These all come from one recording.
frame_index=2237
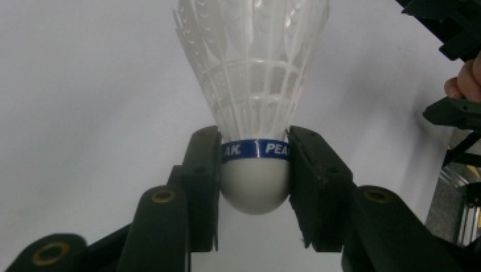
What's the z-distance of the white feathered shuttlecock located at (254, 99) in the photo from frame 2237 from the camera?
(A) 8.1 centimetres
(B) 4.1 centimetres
(A)
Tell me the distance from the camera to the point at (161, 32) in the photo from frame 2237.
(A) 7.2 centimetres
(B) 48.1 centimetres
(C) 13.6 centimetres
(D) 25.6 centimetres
(D)
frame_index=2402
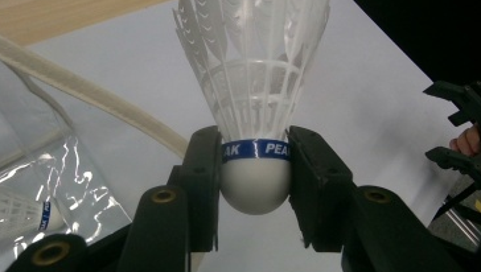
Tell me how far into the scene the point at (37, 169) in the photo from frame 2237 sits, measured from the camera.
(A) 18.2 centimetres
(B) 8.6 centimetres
(A)
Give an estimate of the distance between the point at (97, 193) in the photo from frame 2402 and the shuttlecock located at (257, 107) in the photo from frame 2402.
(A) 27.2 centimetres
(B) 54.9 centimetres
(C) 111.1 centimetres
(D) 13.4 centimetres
(A)
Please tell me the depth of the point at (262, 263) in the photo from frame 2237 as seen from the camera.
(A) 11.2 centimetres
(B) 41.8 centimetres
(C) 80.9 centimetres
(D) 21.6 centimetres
(D)
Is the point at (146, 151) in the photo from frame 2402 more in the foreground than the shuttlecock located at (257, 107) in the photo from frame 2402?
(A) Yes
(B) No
(B)
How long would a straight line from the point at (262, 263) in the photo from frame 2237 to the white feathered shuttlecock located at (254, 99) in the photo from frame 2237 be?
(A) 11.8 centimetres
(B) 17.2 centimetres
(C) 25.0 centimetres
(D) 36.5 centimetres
(B)
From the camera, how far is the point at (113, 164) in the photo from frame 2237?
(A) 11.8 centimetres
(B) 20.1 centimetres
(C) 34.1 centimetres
(B)
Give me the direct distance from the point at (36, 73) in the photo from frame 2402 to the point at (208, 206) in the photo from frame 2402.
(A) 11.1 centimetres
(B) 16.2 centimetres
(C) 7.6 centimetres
(A)
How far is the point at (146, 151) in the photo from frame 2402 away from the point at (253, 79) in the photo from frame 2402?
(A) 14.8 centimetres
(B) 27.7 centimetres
(B)
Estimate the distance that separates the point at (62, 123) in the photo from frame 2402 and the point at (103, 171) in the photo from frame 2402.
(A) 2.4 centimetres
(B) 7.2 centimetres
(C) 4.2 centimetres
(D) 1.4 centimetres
(B)
